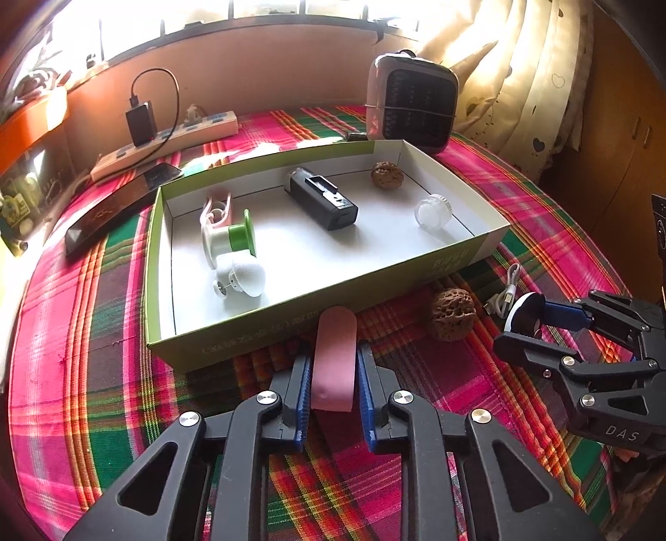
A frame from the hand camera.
Which is closer to the camera if you compare the box and the pink eraser?
Answer: pink eraser
Could a parallel gripper set to 0.007 meters close around the pink eraser?
Answer: no
